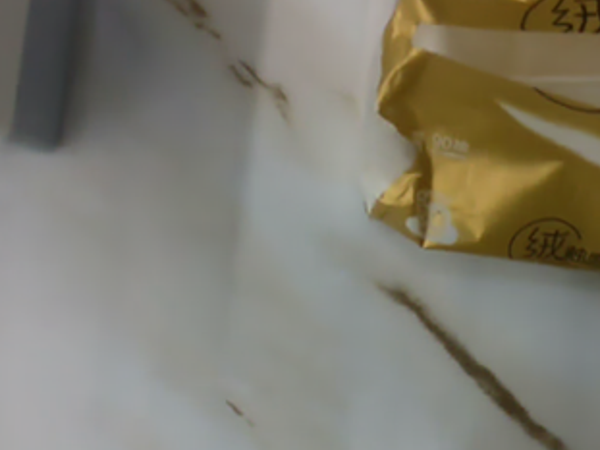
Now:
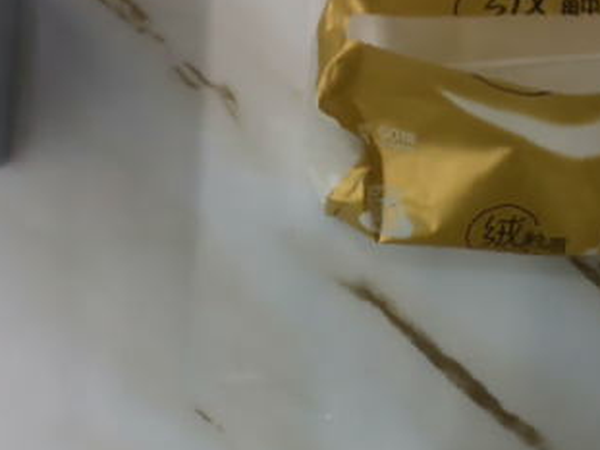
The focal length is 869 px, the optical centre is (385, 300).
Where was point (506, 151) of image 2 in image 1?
[557, 165]
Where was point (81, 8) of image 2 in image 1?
[141, 0]
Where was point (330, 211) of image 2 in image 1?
[377, 214]
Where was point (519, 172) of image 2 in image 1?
[569, 187]
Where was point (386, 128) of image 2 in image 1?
[440, 136]
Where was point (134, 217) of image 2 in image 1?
[179, 208]
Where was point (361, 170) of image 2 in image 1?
[412, 176]
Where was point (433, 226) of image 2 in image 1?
[477, 235]
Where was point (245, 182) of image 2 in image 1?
[291, 181]
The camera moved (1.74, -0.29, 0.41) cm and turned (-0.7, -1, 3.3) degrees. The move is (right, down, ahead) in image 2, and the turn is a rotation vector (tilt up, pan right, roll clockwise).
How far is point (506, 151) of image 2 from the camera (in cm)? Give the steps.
Match in image 1: (557, 165)
Lens distortion: small
With the camera's turn undone = (557, 165) rotated by (0.7, 1, -3.3) degrees = (565, 143)
Parallax in x = 565 - 506 = 59 px
Pixels from centre = 565 - 385 = 180 px
Depth = (focal length * move right - pixels from centre * move ahead) / parallax = (869 * 1.74 - 180 * 0.41) / 59 = (1512.06 - 73.8) / 59 = 1438.26 / 59 = 24.4 cm
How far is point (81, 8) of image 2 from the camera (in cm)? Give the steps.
Match in image 1: (141, 0)
Lens distortion: small
With the camera's turn undone = (141, 0) rotated by (0.7, 1, -3.3) degrees = (139, 4)
Parallax in x = 139 - 81 = 58 px
Pixels from centre = 139 - 385 = -246 px
Depth = (focal length * move right - pixels from centre * move ahead) / parallax = (869 * 1.74 - (-246) * 0.41) / 58 = (1512.06 - (-100.86)) / 58 = 1612.92 / 58 = 27.8 cm
